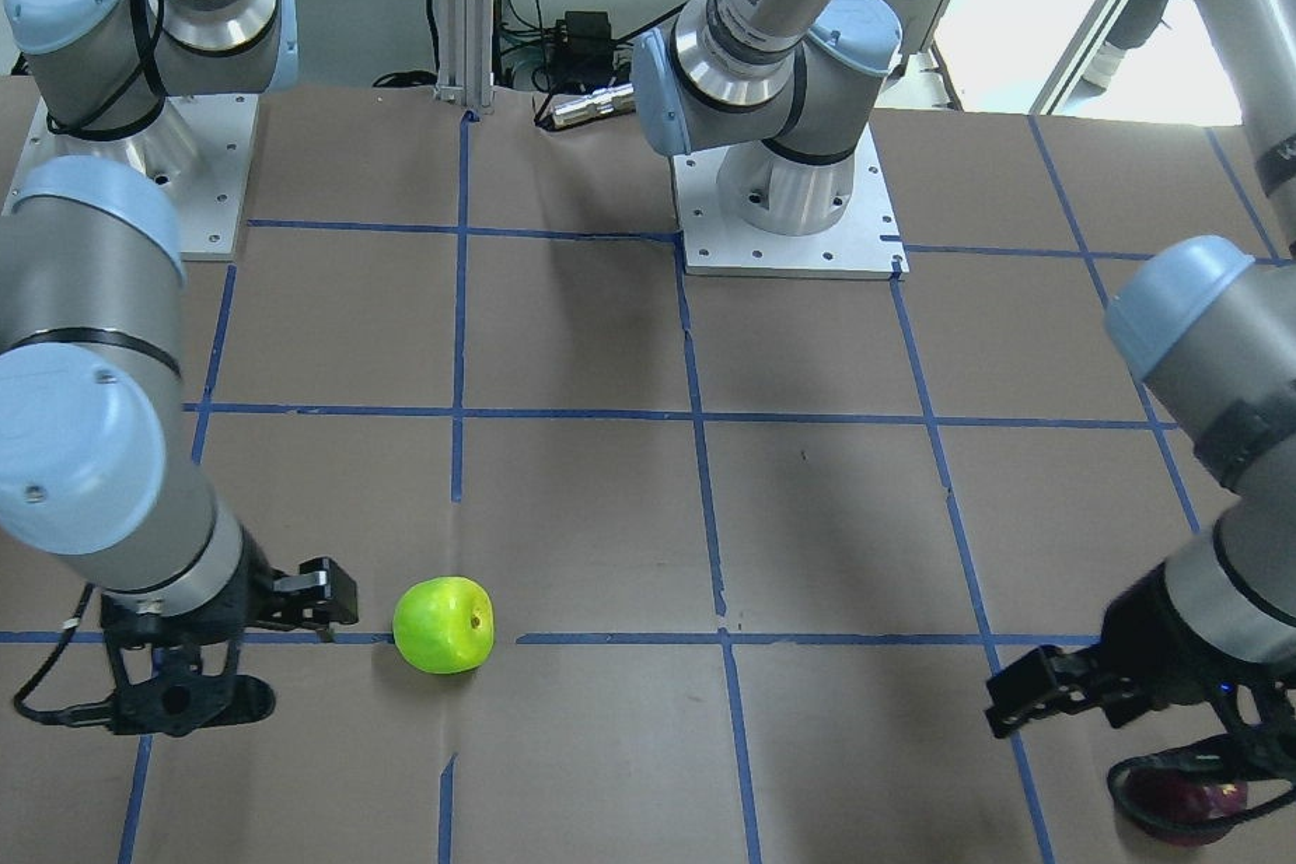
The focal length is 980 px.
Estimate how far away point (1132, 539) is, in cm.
93.6
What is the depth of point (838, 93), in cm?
94.7
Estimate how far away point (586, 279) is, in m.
1.06
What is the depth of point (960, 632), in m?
0.87
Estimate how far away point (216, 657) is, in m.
0.83
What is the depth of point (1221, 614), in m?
0.50
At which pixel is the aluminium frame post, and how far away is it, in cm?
(465, 76), 116.0 cm
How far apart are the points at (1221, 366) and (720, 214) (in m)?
0.68
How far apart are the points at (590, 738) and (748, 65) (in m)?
0.59
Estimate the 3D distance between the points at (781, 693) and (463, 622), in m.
0.28
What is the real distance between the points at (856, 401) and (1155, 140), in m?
0.61
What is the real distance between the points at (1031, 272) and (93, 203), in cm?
100.6
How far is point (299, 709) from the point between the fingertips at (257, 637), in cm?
15.7
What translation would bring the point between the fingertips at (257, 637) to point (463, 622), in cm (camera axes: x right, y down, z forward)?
13.5, 0.4, 11.1
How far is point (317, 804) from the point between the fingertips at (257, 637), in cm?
17.9
